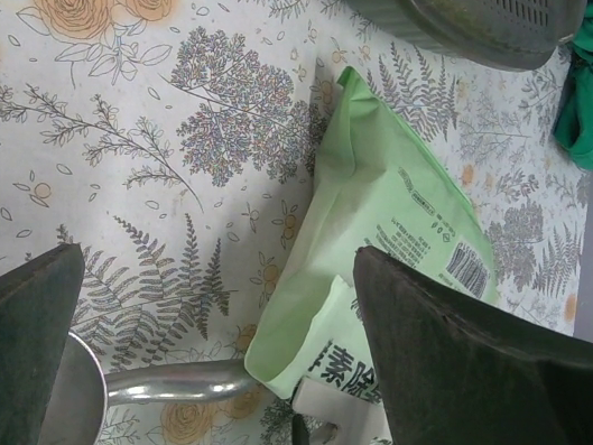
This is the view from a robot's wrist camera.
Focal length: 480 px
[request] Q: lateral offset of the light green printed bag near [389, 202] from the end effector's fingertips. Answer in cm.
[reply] From here, 11 cm to the right.
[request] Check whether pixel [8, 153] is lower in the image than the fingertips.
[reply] Nope.
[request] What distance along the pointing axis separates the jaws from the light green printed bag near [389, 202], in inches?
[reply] 4 in in the pointing direction.
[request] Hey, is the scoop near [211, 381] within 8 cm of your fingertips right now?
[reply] Nope
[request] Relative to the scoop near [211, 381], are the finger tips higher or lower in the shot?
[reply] The finger tips are higher in the shot.
